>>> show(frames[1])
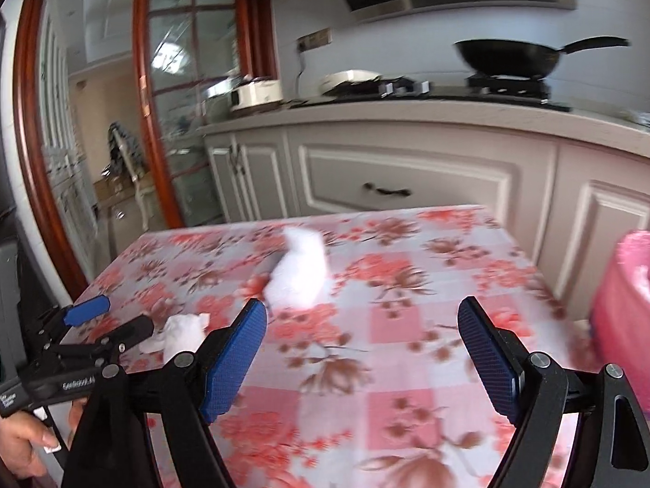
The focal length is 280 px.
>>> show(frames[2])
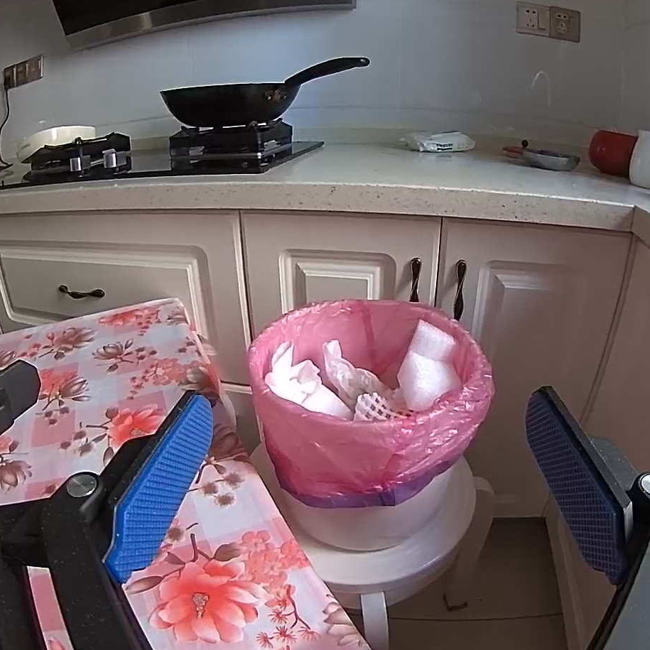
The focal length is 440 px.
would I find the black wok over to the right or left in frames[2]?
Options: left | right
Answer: left
